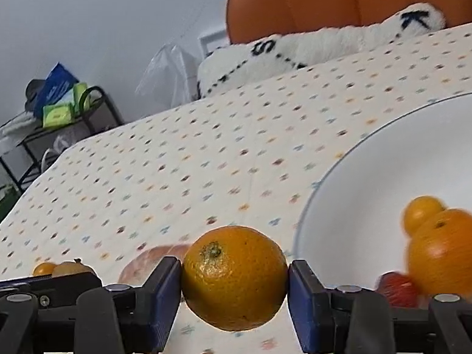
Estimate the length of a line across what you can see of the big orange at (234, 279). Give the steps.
Actual size: about 3.2 cm
Edge pixels: (234, 225), (234, 330)
Apparent size = 330 - 225 = 105 px
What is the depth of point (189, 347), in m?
0.23
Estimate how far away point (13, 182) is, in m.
2.06
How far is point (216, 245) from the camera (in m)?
0.13
